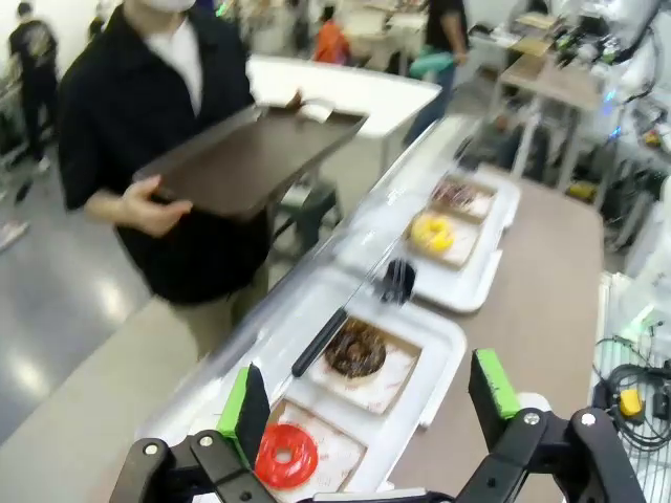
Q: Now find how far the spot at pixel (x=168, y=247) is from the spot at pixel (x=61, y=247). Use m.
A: 2.09m
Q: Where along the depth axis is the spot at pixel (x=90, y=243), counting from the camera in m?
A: 2.13m
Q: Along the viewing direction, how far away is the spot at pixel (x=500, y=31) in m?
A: 2.72m
